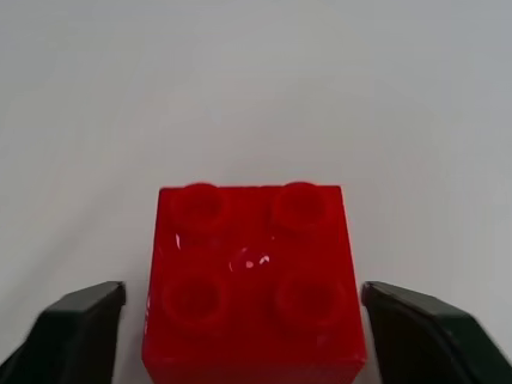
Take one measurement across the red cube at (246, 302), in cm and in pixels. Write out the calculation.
Physical span: about 3.5 cm
Edges: (147, 302), (358, 302)
Apparent span = 358 - 147 = 211 px
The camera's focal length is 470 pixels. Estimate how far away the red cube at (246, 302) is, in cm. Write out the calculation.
Distance from the camera = focal length * physical span / apparent span = 470 * 3.5 / 211 = 7.8 cm
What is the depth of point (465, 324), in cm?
7.3
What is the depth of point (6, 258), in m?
0.125
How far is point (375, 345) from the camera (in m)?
0.094
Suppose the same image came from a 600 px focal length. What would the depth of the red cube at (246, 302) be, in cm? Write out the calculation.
Distance from the camera = focal length * physical span / apparent span = 600 * 3.5 / 211 = 10.0 cm
